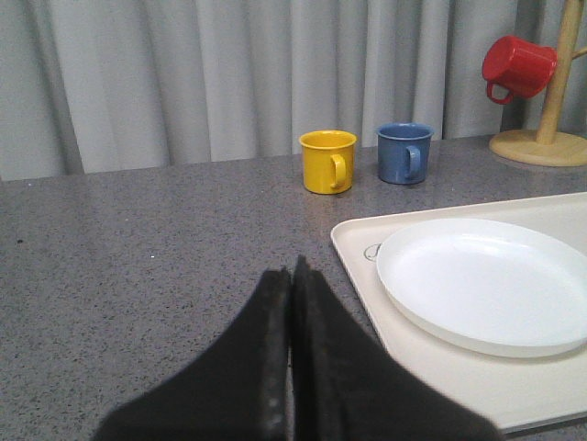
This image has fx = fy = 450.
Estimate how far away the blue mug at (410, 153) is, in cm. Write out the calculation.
Real size ≈ 6.6 cm
Edges: (378, 154), (429, 153)
Apparent size = √((429 − 378)² + (154 − 153)²) = 51 px
Depth = focal length × real size / apparent size = 450 × 6.6 / 51 = 58.2 cm
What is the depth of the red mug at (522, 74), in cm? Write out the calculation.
Real size ≈ 9.1 cm
Edges: (484, 63), (548, 82)
Apparent size = √((548 − 484)² + (82 − 63)²) = 67 px
Depth = focal length × real size / apparent size = 450 × 9.1 / 67 = 61.1 cm
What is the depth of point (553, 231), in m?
0.479
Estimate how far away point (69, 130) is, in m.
0.699
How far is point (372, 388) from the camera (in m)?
0.065
